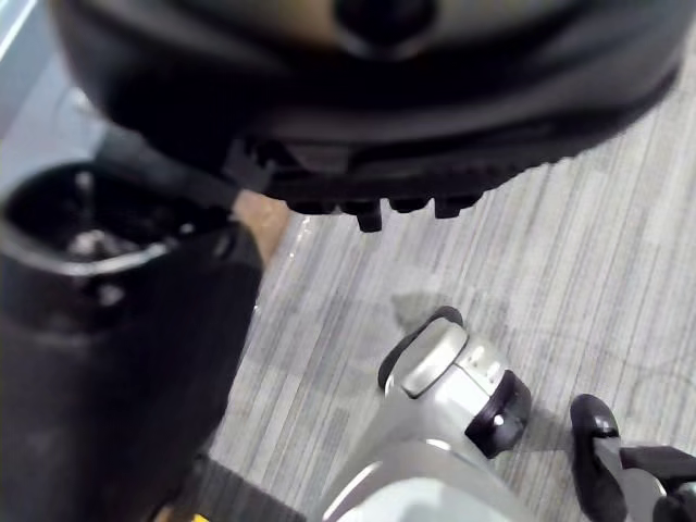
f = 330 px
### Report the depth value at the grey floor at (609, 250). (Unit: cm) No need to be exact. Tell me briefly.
The grey floor at (609, 250) sits 58 cm from the camera.

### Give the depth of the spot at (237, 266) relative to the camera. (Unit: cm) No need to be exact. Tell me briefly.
In this image, the depth of the spot at (237, 266) is roughly 7 cm.

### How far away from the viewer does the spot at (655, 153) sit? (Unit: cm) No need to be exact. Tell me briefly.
In camera coordinates, the spot at (655, 153) has a depth of 59 cm.

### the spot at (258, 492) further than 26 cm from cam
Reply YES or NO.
YES

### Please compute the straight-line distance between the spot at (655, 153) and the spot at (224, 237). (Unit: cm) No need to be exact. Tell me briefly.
The spot at (655, 153) and the spot at (224, 237) are 80 cm apart.

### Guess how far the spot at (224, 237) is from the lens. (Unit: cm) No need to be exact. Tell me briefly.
Relative to the camera, the spot at (224, 237) sits at a depth of 7 cm.

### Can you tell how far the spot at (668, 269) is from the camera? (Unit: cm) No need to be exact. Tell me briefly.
In this image, the depth of the spot at (668, 269) is roughly 56 cm.

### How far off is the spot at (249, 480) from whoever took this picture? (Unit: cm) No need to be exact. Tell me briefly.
The distance between the lens and the spot at (249, 480) is 62 cm.

